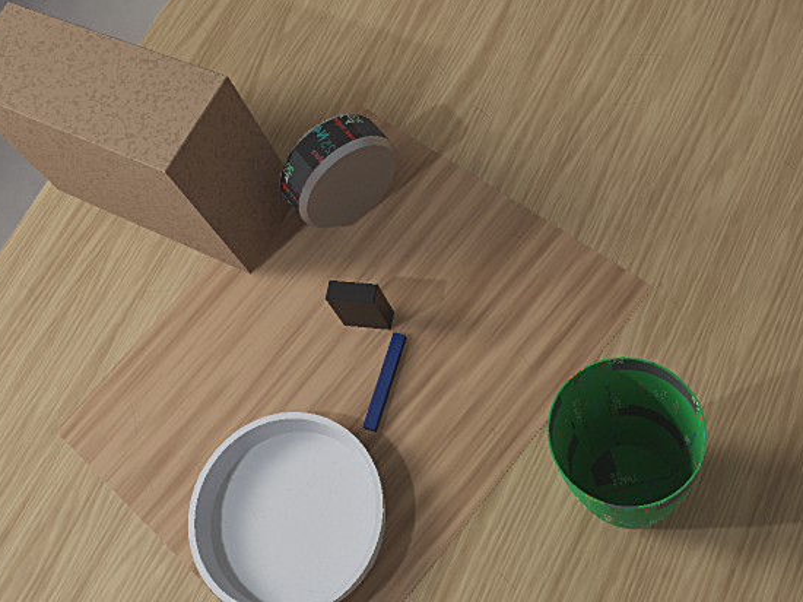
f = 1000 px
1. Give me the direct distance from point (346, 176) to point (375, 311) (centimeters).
10.0 cm
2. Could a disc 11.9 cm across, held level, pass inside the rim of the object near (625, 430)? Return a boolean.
false
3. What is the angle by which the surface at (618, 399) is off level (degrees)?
84°
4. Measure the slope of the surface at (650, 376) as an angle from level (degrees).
88°
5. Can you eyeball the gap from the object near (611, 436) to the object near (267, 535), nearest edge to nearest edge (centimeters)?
12.2 cm
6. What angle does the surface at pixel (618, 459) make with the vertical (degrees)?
90°
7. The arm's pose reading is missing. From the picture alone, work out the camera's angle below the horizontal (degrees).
64°
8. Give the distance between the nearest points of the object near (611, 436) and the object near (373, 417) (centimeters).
13.9 cm
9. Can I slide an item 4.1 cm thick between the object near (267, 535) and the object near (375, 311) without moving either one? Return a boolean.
true
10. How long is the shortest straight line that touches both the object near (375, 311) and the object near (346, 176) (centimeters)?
5.6 cm
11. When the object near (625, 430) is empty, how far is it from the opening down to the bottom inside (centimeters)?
12.3 cm
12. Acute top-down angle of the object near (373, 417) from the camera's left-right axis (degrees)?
72°
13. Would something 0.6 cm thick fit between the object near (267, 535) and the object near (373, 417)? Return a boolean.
true
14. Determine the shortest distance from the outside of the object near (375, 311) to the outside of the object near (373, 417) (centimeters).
0.5 cm
